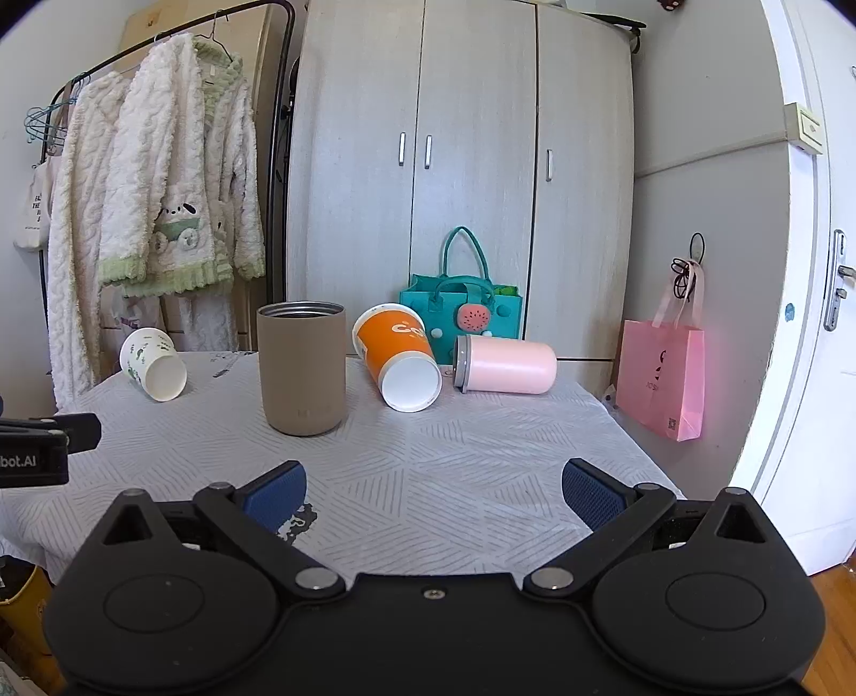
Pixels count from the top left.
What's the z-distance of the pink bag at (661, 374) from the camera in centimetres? The depth is 88.8 cm.
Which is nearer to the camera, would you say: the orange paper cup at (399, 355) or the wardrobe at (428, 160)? The orange paper cup, by the look of it.
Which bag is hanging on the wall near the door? The pink bag
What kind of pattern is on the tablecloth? The tablecloth has a pattern of fine lines running in different directions.
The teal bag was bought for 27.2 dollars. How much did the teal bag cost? The teal bag cost 27.2 dollars.
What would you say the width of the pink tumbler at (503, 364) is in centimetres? 6.1 cm wide.
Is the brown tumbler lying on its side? No, the brown tumbler is standing upright.
